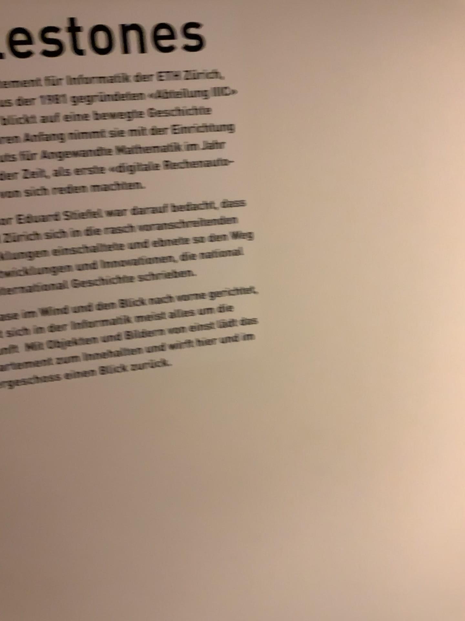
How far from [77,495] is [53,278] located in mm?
444

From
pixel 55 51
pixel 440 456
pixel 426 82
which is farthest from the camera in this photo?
pixel 440 456

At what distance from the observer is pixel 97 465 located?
3.49ft

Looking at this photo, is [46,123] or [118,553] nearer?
[46,123]

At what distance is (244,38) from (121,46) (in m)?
0.24

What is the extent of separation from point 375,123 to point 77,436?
884 mm

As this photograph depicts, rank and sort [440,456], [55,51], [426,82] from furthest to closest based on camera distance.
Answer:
[440,456]
[426,82]
[55,51]

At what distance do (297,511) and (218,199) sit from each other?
0.70m

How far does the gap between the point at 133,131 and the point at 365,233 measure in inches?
20.4

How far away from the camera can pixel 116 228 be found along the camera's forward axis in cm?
101

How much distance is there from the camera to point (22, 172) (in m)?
0.97

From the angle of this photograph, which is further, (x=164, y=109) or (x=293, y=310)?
(x=293, y=310)

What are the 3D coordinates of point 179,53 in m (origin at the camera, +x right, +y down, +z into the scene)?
(-0.10, -0.48, 0.99)

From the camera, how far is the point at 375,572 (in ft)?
3.94

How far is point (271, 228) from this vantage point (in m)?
1.06

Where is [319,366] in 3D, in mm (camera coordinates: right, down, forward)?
(190, 135, 1118)

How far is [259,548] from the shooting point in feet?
3.76

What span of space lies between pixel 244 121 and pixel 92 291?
1.48 ft

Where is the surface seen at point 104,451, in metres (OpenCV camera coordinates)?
(-0.26, 0.30, 1.06)

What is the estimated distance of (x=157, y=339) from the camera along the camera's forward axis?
1.05 metres

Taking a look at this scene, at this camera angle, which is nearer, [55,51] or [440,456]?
[55,51]

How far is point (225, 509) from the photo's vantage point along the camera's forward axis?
3.68 feet

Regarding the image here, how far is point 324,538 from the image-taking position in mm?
1169
